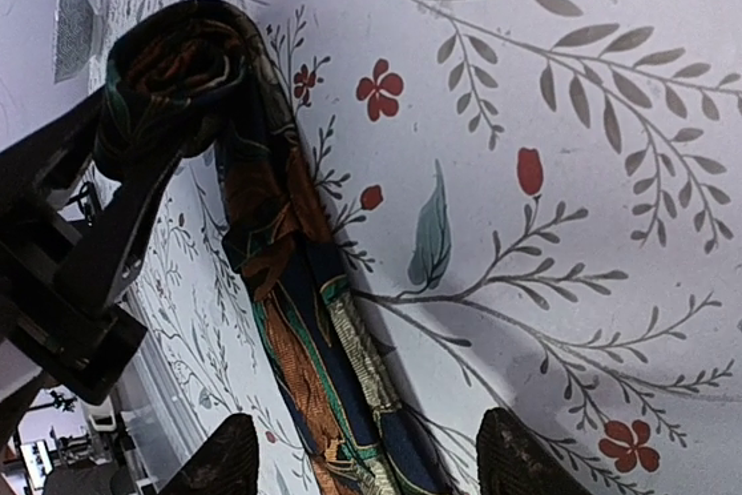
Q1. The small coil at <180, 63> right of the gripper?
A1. Nope

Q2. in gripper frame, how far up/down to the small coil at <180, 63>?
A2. Up by 2.7in

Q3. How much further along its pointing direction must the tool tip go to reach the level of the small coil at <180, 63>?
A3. 3.4in

